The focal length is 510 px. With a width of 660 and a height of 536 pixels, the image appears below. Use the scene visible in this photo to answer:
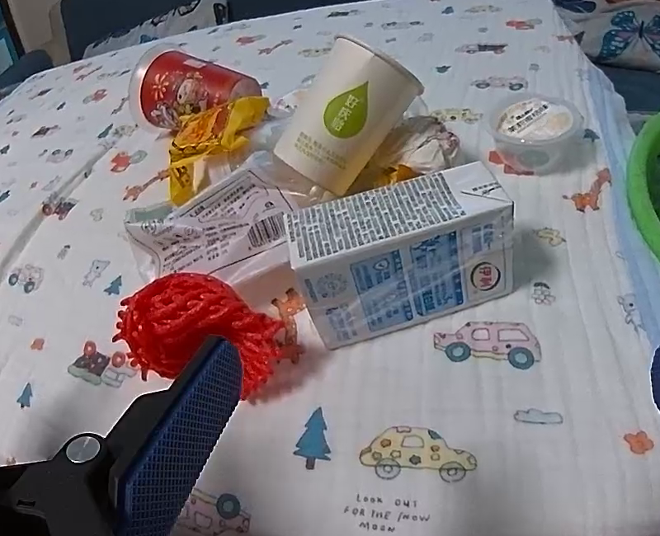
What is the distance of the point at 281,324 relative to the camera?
25.7 centimetres

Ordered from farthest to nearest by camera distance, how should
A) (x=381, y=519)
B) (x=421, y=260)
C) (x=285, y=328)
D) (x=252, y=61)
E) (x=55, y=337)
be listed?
1. (x=252, y=61)
2. (x=55, y=337)
3. (x=285, y=328)
4. (x=421, y=260)
5. (x=381, y=519)

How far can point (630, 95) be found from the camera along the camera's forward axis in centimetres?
89.4

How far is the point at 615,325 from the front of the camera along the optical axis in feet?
0.761

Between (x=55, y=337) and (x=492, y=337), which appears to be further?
(x=55, y=337)

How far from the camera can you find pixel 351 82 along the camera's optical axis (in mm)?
274

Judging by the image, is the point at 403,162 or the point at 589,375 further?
the point at 403,162

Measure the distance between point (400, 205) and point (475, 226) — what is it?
1.47 inches

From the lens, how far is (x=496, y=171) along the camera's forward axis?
34.1 cm

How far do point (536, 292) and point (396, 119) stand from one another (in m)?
0.131

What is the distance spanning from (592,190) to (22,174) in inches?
24.58

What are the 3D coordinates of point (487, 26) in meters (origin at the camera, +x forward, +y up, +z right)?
(0.535, 0.287, 0.180)

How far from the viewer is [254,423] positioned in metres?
0.251

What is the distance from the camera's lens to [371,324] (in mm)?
262

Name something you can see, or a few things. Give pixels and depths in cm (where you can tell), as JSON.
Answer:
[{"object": "milk carton", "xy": [400, 255], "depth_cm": 23.2}, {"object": "small lidded tub", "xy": [539, 126], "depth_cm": 31.7}, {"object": "bench", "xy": [525, 496], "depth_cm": 19.0}, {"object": "red mesh netting", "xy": [193, 326]}, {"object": "white paper cup", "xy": [348, 123], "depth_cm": 28.1}]

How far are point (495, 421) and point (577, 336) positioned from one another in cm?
6.4

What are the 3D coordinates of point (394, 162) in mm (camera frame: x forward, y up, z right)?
(312, 66, 40)

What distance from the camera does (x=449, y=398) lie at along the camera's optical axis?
0.234 meters
